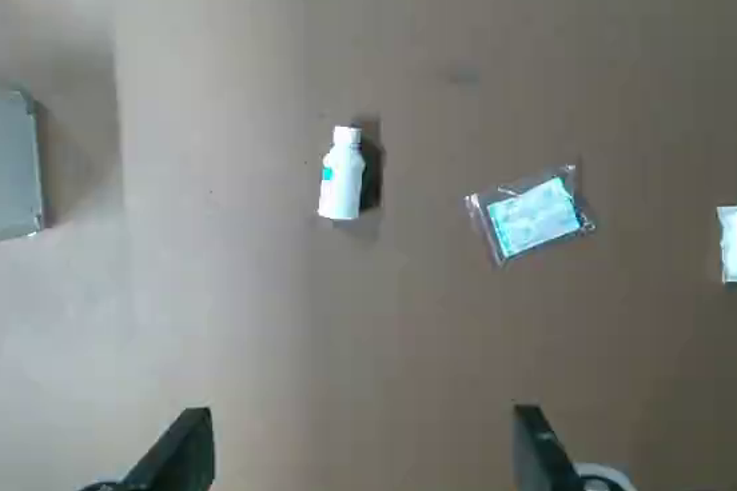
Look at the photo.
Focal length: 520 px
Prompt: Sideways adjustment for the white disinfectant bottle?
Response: left: 0.046m

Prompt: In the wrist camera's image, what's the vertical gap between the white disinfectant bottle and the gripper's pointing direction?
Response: up: 0.081m

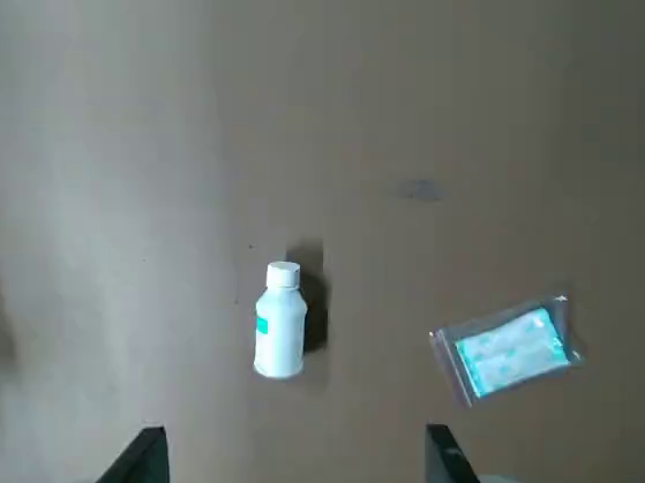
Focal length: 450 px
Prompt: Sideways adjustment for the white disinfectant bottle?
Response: left: 0.029m

